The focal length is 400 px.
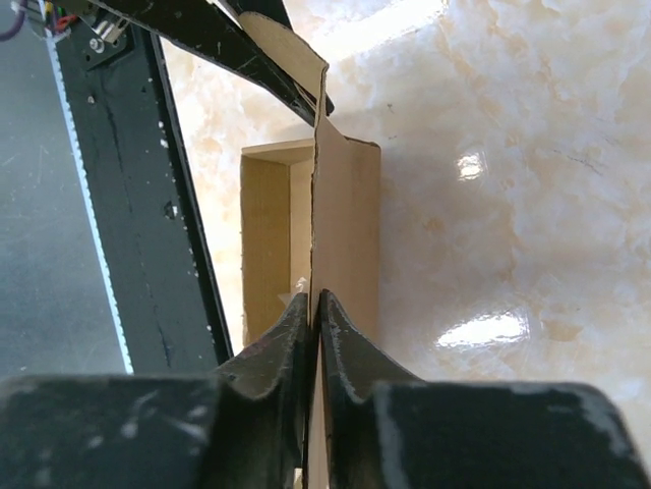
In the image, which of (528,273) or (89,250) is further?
(89,250)

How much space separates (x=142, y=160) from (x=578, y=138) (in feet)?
1.229

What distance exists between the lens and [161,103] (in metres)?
0.384

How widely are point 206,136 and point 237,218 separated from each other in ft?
0.269

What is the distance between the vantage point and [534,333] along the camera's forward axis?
0.909ft

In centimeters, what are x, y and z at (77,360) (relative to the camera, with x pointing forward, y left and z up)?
(47.4, 29.8, -13.5)

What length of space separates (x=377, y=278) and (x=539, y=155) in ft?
0.464

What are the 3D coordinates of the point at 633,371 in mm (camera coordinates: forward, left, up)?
(257, -201, -80)

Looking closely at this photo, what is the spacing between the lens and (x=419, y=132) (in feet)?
0.959

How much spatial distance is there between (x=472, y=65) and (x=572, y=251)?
0.143 m

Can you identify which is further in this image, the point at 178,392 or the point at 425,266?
the point at 425,266

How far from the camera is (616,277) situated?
25.4 centimetres

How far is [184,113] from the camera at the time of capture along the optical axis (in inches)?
14.77

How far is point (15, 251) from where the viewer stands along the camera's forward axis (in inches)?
19.49

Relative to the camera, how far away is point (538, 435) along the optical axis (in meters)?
0.031

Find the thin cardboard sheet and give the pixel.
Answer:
(343,224)

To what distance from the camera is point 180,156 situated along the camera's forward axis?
38.9cm

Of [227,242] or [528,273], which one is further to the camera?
[227,242]
